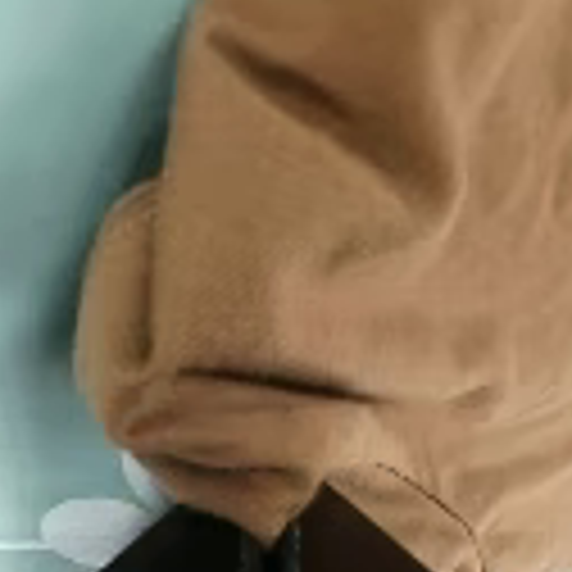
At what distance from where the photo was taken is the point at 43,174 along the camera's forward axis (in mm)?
152

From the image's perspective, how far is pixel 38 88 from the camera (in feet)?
0.473

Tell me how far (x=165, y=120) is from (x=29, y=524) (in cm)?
7.6

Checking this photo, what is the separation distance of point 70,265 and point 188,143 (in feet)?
0.084

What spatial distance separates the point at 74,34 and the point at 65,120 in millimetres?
12

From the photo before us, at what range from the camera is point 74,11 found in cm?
14.2

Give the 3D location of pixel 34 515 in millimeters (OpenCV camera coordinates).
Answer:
(-44, 40, 188)

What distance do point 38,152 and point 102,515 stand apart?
80 millimetres

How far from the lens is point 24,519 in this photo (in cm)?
18.7

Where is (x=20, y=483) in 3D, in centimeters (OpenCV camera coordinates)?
(-4.4, 3.3, 18.1)

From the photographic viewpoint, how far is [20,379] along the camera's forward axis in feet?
0.554

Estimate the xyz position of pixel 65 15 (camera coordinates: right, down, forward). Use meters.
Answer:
(-0.028, -0.035, 0.141)

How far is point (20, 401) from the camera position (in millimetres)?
172

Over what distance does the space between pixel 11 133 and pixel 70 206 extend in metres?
0.017

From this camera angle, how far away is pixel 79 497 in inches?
7.63

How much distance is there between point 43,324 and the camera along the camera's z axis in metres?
0.166

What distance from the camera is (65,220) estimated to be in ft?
0.521
